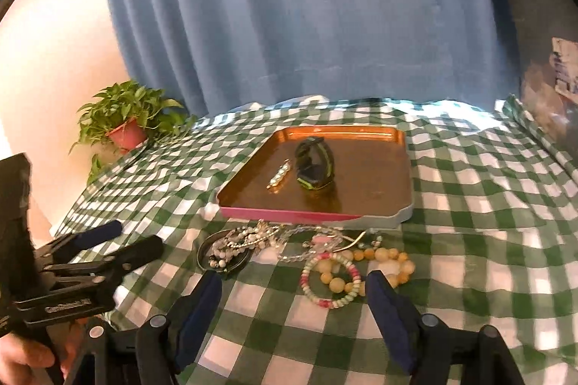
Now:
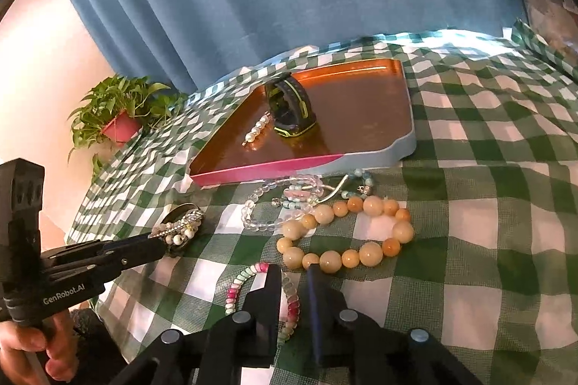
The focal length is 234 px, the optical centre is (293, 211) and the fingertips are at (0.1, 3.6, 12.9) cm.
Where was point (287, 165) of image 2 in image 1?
[314, 216]
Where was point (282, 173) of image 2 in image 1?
[309, 221]
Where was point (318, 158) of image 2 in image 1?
[340, 215]
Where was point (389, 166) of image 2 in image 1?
[393, 228]
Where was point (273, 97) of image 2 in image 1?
[302, 152]
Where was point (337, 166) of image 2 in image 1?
[356, 223]
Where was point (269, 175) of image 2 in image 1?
[298, 221]
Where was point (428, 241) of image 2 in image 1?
[417, 281]
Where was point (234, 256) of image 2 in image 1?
[273, 283]
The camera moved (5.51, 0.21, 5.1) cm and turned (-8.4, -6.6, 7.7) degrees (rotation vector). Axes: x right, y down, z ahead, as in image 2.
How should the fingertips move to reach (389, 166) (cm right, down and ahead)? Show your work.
Match in image 1: (393, 228)
Lens distortion: too large to triangulate
Estimated depth ≈ 15.0 cm
Right of the camera ≈ 6.7 cm
Down from the camera ≈ -3.1 cm
Offset = (right, down, depth) − fingertips = (6.7, -3.1, 15.0) − (0.1, 3.6, 12.9) = (6.6, -6.7, 2.1) cm
Is that point where the fingertips would close? no
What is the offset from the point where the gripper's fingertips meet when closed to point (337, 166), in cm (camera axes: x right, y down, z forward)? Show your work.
Match in image 1: (356, 223)
Lens distortion: small
Corrected for the turn = (356, 223) rotated by (8.4, 6.6, -7.7) degrees = (385, 178)
Disparity in x = 385 − 337 = 48 px
Pixels from centre = 385 − 293 = 92 px
Depth = (focal length × move right − pixels from centre × move ahead) ÷ disparity = (234 × 5.51 − 92 × 5.1) ÷ 48 = (1289.34 − 469.2) ÷ 48 = 820.14 ÷ 48 = 17.1 cm
Right of the camera ≈ 3.4 cm
Down from the camera ≈ -3.4 cm
Offset = (right, down, depth) − fingertips = (3.4, -3.4, 17.1) − (0.1, 3.6, 12.9) = (3.3, -7.0, 4.2) cm
Is that point where the fingertips would close? no
